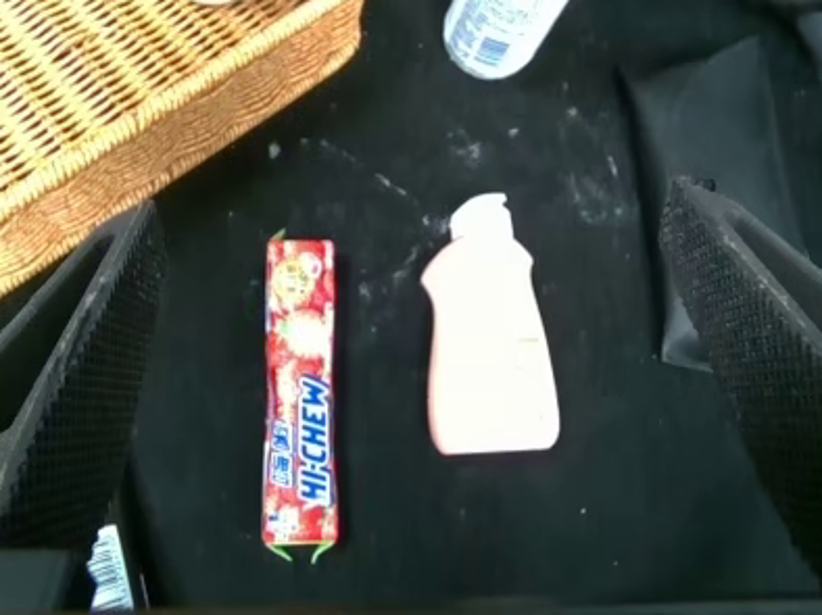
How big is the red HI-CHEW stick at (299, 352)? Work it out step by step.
Real span ≈ 12.5 cm
Endpoints: (299, 240), (299, 545)
Apparent span = 545 - 240 = 305 px
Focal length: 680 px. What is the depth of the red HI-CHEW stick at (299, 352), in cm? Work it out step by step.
Distance = focal length · real span / apparent span = 680 · 12.5 / 305 = 27.9 cm
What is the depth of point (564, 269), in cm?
33.3
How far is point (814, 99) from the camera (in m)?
0.389
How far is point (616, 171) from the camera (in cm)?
35.5
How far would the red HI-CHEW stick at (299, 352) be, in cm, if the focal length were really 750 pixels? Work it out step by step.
Distance = focal length · real span / apparent span = 750 · 12.5 / 305 = 30.7 cm
